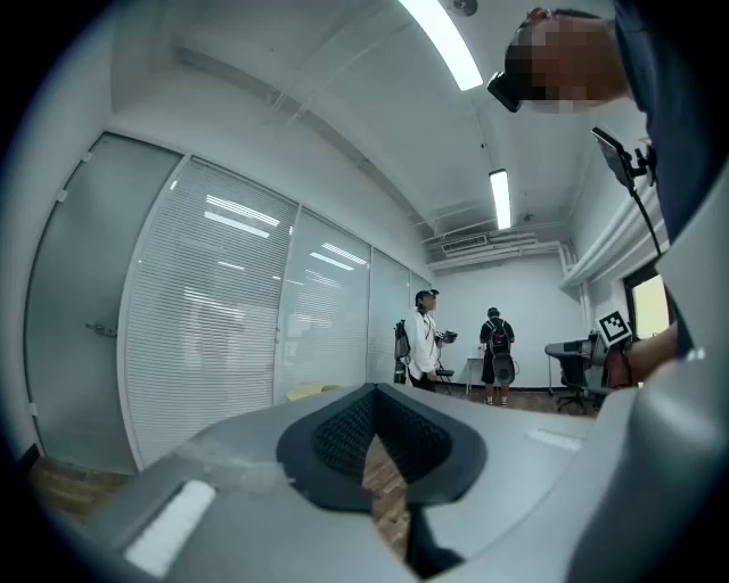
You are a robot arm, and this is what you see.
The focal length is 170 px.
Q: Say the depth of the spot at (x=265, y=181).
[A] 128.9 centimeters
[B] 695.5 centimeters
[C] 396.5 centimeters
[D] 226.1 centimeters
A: [A] 128.9 centimeters
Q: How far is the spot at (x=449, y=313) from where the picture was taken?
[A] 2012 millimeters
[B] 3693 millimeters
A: [B] 3693 millimeters
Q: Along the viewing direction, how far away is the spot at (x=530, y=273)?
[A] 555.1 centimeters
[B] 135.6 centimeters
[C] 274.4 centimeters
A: [C] 274.4 centimeters
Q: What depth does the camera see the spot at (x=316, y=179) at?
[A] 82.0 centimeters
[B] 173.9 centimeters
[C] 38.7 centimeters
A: [B] 173.9 centimeters
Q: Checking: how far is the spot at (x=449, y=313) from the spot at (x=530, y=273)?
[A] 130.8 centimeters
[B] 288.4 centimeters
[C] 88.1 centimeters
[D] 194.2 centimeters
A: [D] 194.2 centimeters
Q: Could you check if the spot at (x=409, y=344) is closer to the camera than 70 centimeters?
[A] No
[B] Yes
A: [A] No
